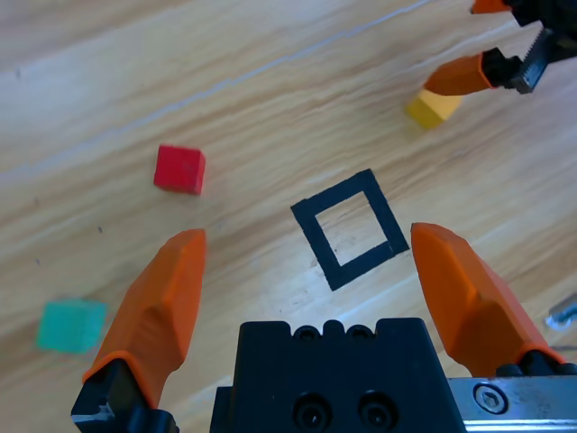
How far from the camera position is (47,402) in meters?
0.346

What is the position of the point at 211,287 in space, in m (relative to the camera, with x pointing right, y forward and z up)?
(-0.080, 0.373, -0.072)

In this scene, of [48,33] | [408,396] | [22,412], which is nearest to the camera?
[408,396]

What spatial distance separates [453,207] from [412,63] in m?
0.179

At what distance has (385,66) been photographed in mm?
416

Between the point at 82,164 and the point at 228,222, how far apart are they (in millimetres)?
164

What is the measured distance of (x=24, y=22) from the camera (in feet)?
1.233

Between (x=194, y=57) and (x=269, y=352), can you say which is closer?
(x=269, y=352)

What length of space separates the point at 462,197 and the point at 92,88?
43.1 centimetres

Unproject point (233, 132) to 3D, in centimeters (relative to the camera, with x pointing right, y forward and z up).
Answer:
(-5.9, 39.0, 9.6)

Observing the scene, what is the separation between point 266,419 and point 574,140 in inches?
21.21

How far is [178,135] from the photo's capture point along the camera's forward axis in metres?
0.383

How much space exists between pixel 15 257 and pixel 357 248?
35.4cm

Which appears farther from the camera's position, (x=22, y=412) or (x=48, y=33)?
(x=48, y=33)

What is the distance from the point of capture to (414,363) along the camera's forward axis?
2.75 inches

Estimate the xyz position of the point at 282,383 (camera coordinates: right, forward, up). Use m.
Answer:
(-0.001, 0.067, -0.031)

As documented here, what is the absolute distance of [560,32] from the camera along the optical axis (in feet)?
0.798

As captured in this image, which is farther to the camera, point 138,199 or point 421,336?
point 138,199

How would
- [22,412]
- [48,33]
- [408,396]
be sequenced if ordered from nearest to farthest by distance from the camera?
[408,396] < [22,412] < [48,33]

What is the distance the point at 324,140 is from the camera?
401 mm

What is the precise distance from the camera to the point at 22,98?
14.51 inches

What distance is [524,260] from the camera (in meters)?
0.416

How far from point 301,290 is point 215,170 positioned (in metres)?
0.160
